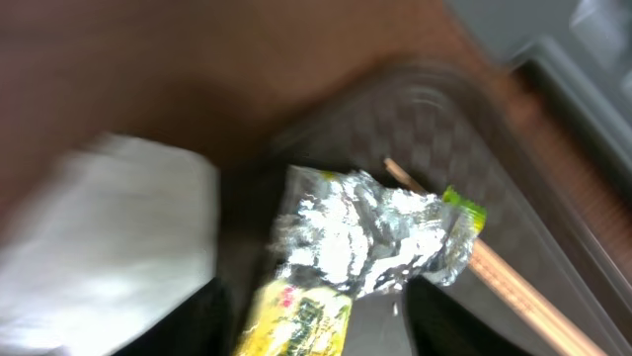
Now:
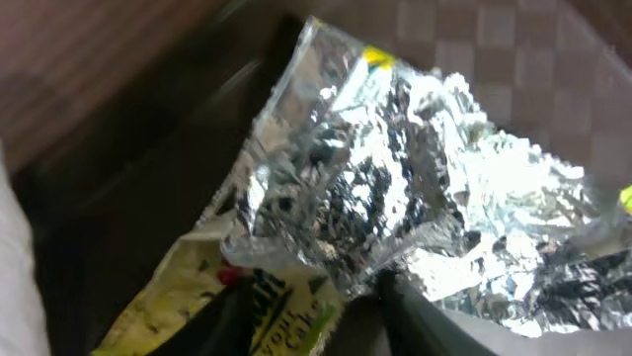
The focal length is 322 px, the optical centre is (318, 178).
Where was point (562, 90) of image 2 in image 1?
[469, 175]
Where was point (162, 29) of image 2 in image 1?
[262, 114]
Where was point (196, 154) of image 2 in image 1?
[275, 185]
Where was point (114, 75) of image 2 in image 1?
[232, 136]
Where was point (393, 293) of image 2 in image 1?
on the gripper
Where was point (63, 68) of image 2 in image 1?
[203, 128]
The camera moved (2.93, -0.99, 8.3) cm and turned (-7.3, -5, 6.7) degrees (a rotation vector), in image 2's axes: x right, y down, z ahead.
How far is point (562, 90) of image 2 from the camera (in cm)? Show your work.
Same point in image 1: (469, 175)
Lens distortion: small
Corrected for the turn = (469, 175) rotated by (7.3, 5, -6.7) degrees = (503, 112)
Parallax in x = 503 - 562 = -59 px
Pixels from centre = 503 - 318 = 185 px
Depth = (focal length * move right - pixels from centre * move ahead) / parallax = (322 * 2.93 - 185 * 8.3) / (-59) = (943.46 - 1535.5) / (-59) = -592.04 / (-59) = 10.0 cm
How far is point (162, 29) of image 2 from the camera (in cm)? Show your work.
Same point in image 1: (262, 114)
Lens distortion: small
Corrected for the turn = (262, 114) rotated by (7.3, 5, -6.7) degrees = (280, 77)
Parallax in x = 280 - 162 = 118 px
Pixels from centre = 280 - 318 = -38 px
Depth = (focal length * move right - pixels from centre * move ahead) / parallax = (322 * 2.93 - (-38) * 8.3) / 118 = (943.46 - (-315.4)) / 118 = 1258.86 / 118 = 10.7 cm
